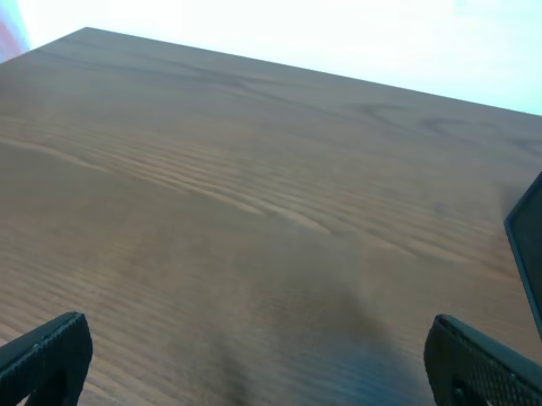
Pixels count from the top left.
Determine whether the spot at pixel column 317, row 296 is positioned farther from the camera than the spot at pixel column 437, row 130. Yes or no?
no
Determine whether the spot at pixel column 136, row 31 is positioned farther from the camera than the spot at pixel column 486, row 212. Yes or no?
yes
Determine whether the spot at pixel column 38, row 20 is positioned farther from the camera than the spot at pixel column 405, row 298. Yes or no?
yes
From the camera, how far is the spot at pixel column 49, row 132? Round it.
40cm
